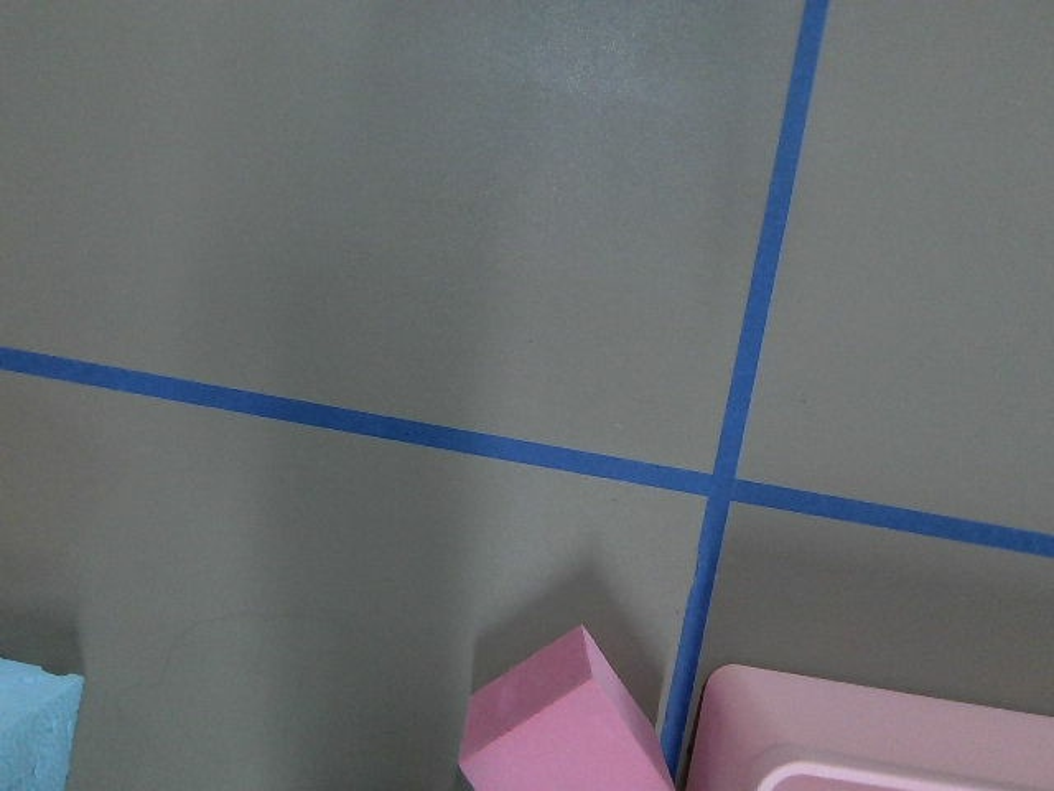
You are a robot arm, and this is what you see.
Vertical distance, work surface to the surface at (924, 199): 0.0 inches
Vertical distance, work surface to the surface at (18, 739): 1.7 inches
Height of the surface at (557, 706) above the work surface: 2.4 inches
